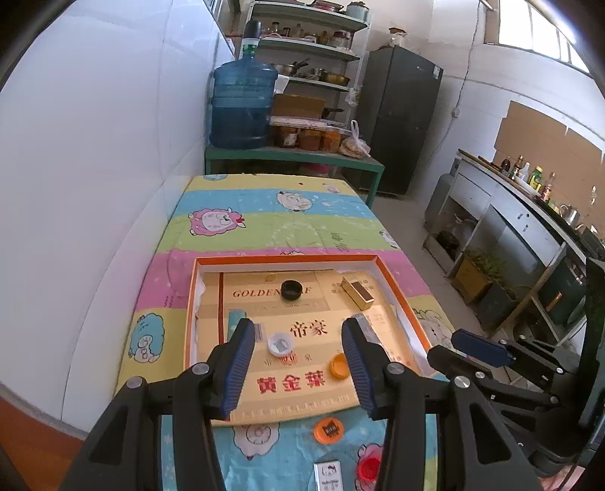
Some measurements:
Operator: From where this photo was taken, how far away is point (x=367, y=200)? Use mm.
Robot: 1131 mm
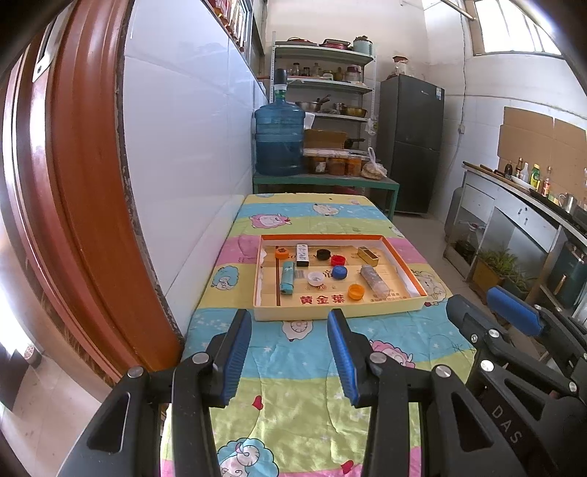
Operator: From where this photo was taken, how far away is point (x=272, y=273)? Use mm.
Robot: 437 mm
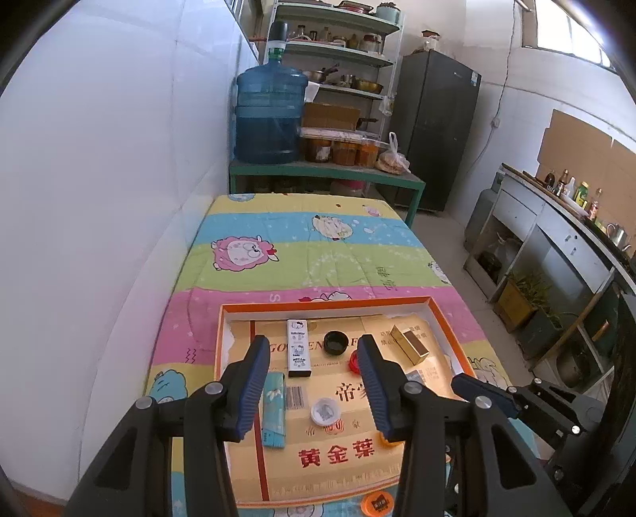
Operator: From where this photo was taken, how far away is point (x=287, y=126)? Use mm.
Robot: 787 mm
